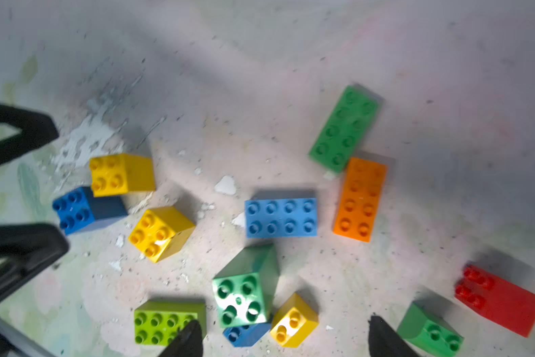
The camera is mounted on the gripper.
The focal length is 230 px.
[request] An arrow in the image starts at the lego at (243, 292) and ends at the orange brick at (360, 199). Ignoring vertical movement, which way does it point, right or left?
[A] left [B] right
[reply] [B]
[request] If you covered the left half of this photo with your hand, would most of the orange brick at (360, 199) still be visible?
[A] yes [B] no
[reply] [A]
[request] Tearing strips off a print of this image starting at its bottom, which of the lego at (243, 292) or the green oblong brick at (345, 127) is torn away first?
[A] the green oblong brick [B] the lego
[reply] [B]
